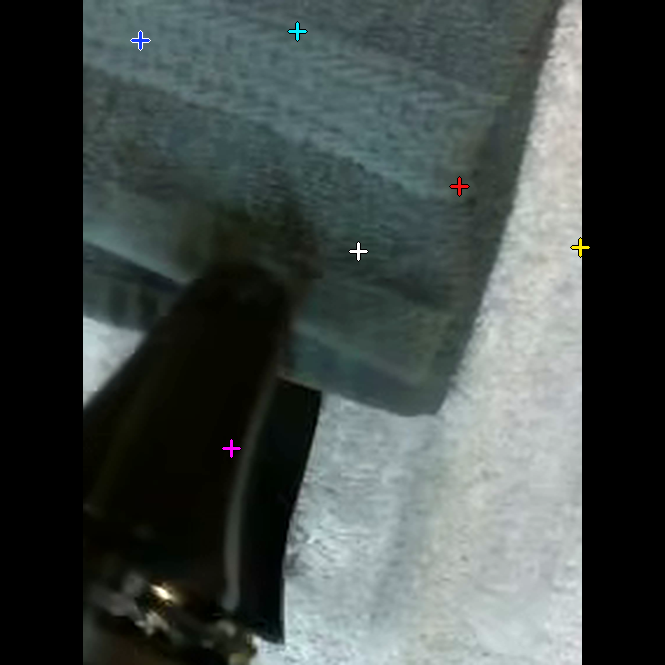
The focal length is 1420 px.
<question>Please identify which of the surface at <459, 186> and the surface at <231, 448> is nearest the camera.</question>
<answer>The surface at <231, 448></answer>
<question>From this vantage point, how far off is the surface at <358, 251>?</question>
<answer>Approximately 36.5 centimeters</answer>
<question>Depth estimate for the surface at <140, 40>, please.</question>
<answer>Approximately 35.9 centimeters</answer>
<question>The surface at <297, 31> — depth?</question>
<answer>Approximately 34.8 centimeters</answer>
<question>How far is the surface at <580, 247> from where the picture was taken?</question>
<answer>Approximately 35.2 centimeters</answer>
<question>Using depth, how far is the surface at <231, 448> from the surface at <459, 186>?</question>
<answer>Approximately 9.3 centimeters</answer>
